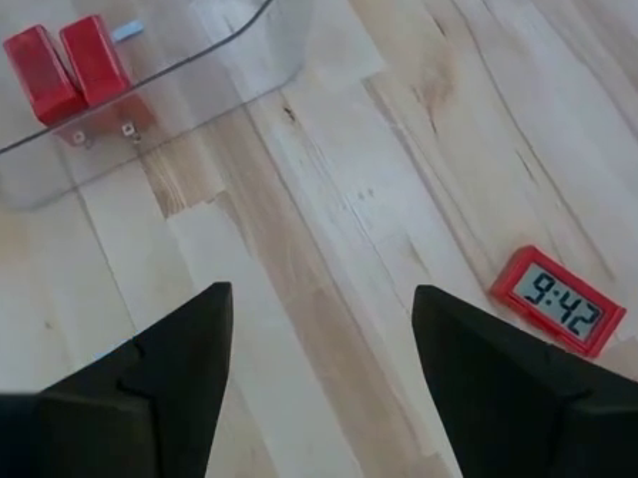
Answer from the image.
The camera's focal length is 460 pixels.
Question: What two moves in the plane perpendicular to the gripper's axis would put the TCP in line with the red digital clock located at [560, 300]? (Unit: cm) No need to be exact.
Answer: Shift 15 centimetres right and 8 centimetres down.

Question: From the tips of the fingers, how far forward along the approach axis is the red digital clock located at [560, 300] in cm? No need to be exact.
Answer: 14 centimetres in the pointing direction.

